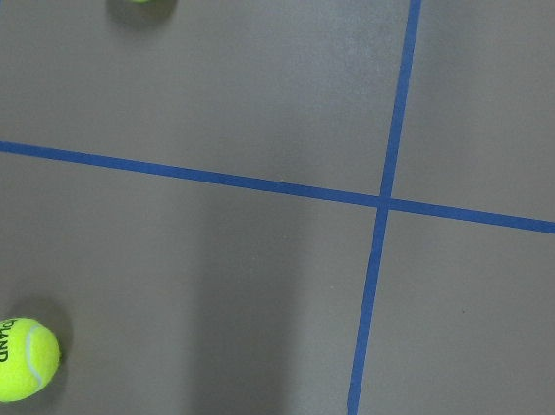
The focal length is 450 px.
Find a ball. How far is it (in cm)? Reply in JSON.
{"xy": [21, 348], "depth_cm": 36.7}
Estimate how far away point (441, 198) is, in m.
0.403
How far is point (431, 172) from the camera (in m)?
0.405
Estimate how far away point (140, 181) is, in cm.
42.2
